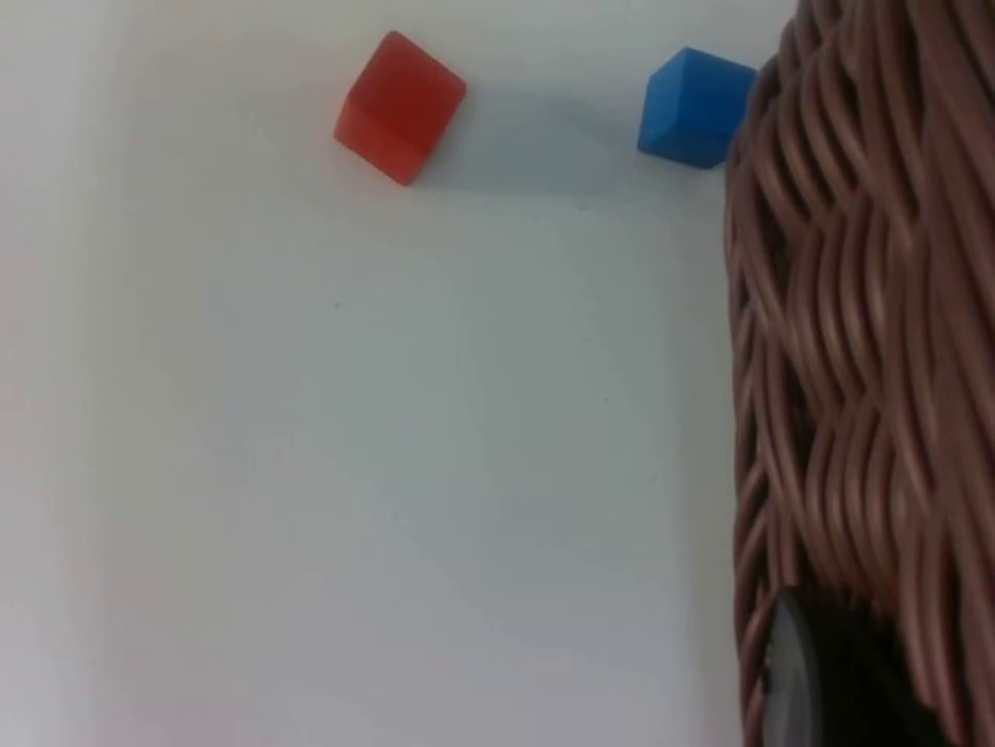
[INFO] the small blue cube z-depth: 32.7 cm
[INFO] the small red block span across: 3.0 cm
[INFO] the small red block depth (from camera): 29.1 cm
